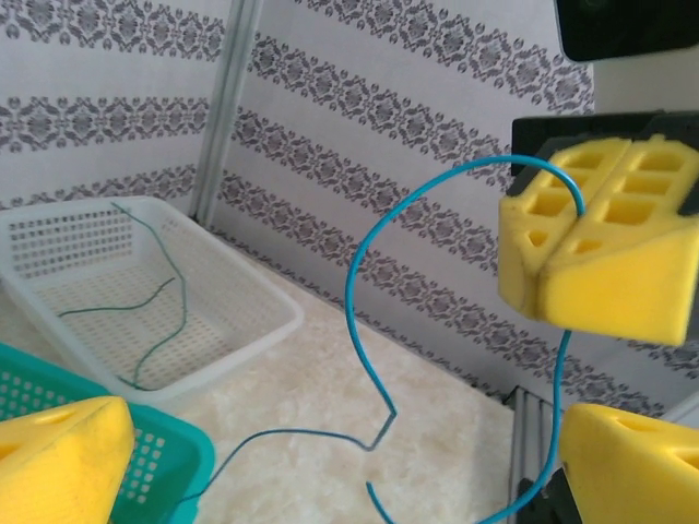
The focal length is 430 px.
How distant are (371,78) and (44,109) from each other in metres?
0.470

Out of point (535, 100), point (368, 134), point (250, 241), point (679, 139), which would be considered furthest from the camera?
point (250, 241)

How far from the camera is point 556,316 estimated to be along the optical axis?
0.104 meters

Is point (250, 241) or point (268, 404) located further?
point (250, 241)

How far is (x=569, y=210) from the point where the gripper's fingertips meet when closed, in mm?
81

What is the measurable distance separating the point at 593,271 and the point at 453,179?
640 mm

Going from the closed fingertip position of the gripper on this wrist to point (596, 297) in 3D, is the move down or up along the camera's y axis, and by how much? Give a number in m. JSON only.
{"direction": "up", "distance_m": 0.027}

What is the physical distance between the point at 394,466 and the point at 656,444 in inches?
20.66

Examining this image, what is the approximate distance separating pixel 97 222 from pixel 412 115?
0.510 m

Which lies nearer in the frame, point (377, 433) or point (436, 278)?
point (377, 433)

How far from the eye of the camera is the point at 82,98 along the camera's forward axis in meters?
0.572

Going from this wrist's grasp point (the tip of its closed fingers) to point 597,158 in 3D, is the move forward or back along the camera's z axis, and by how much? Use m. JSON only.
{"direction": "forward", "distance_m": 0.035}

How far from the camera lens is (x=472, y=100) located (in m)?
0.658

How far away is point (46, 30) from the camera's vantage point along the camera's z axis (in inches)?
19.39

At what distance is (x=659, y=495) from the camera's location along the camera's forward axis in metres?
0.067

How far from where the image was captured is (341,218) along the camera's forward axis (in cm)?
81.5

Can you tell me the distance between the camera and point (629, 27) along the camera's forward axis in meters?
0.141

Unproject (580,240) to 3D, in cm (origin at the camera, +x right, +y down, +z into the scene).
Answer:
(5.8, -0.6, 10.5)

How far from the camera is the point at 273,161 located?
83.0 centimetres

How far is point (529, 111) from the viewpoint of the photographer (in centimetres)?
63.3

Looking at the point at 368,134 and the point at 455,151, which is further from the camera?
the point at 368,134

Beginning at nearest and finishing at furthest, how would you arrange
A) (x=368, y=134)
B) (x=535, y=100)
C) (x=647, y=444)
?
1. (x=647, y=444)
2. (x=535, y=100)
3. (x=368, y=134)

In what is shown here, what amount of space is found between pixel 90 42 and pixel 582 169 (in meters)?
0.629

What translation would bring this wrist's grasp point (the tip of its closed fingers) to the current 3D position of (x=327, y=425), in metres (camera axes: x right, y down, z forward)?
(-0.021, 0.175, 0.469)

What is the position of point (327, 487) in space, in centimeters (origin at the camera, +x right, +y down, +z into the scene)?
(-1.7, 25.4, 48.9)

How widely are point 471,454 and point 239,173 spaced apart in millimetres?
656

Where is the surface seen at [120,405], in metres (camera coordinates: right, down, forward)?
(-0.048, 0.030, 0.092)
